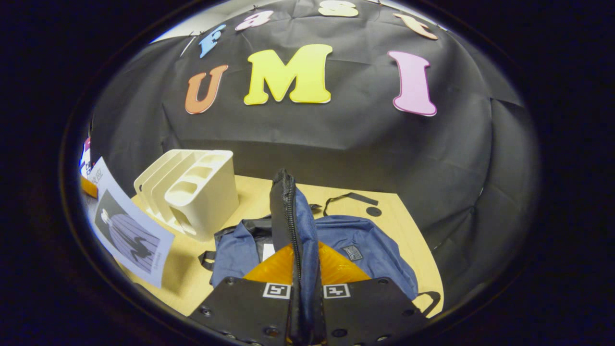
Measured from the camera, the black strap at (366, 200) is 54.7 cm away.
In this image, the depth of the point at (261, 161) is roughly 62.3 cm.
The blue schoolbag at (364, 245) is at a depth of 30.4 cm.
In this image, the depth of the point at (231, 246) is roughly 29.8 cm.
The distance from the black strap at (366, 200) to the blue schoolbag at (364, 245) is 27.7 cm.
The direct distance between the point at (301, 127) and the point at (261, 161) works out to 23.0 cm.
